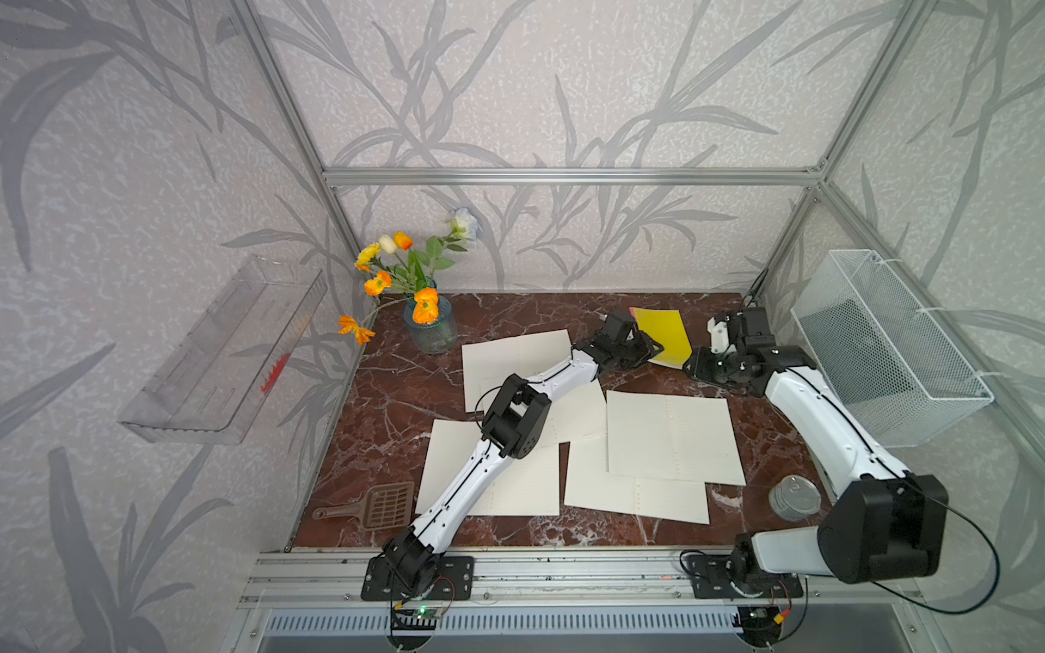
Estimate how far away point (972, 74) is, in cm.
64.6
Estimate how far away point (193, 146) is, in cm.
64.5
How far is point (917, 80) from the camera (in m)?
0.737
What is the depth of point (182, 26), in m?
0.621
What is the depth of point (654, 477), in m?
0.870
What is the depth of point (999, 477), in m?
0.608
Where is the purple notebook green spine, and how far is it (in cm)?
(678, 437), 92.9 cm
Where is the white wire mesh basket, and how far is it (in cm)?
(913, 393), 60.7 cm
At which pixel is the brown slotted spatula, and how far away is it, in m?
(403, 493), 0.847 m
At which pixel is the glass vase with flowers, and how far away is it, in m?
(399, 268), 0.959 m
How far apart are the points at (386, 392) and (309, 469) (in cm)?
23.8
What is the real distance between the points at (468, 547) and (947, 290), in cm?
99.0
